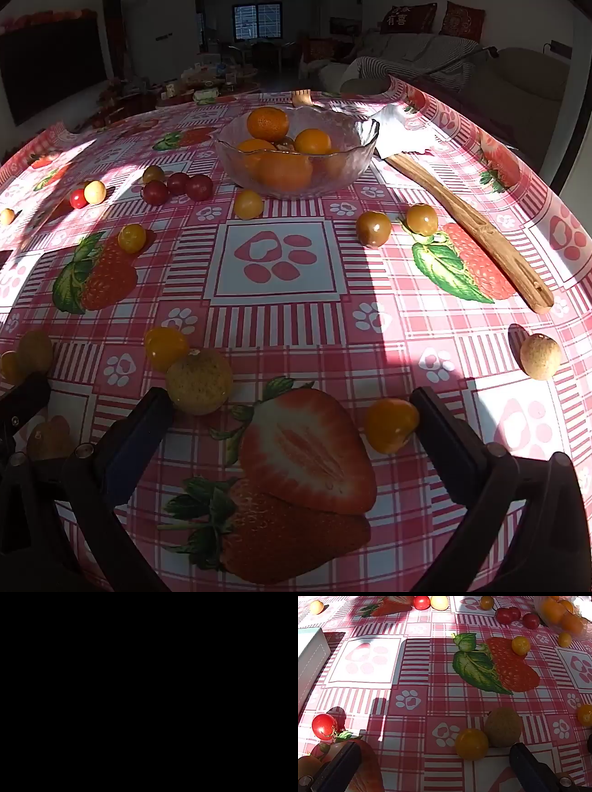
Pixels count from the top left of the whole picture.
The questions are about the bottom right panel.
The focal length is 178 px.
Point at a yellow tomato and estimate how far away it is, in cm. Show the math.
Position in the image: (472, 744)
Opposite edges: (454, 744), (488, 744)
Size in pixels = 488 - 454 = 34 px
True size ≈ 2.0 cm
Depth = focal length × true size / size in pixels = 178 × 2.0 / 34 = 10.5 cm
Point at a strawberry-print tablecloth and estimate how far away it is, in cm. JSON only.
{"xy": [421, 668], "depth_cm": 15.5}
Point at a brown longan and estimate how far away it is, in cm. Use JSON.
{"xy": [503, 727], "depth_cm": 10.3}
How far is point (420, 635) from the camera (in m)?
0.183
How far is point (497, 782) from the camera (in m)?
0.099
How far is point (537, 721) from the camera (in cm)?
12.4
